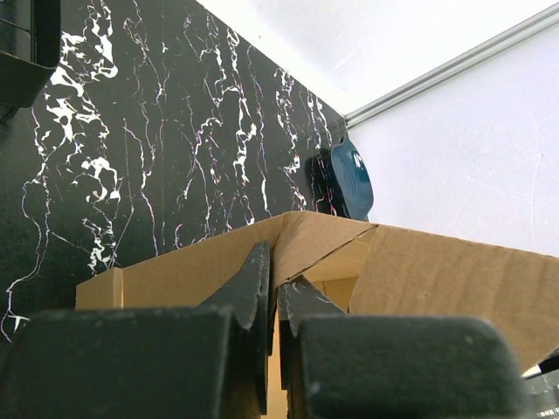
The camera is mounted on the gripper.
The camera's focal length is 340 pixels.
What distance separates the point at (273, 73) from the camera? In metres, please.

It's about 0.619m away.

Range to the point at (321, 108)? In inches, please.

It's about 29.3in away.

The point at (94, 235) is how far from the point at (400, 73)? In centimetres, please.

It's about 72.4cm.

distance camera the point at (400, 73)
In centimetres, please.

Looks like 76.2cm.

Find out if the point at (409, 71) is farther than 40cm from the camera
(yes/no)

yes

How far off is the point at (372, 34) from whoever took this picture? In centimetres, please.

Maybe 64.0cm.

